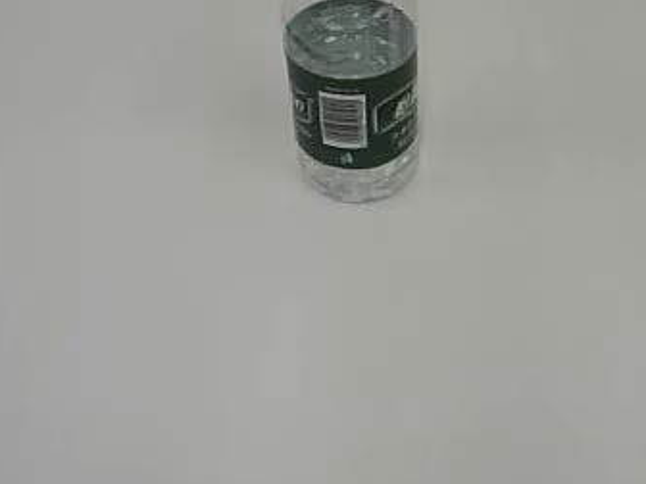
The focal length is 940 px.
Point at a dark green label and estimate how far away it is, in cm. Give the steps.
Location: (354, 121)
Edge pixels: (291, 84), (414, 84)
Span in pixels = 414 - 291 = 123 px
Real span ≈ 5.6 cm
Distance = focal length · real span / span in pixels = 940 · 5.6 / 123 = 42.8 cm
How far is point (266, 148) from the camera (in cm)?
49.5
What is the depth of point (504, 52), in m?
0.560
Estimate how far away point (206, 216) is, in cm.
46.1
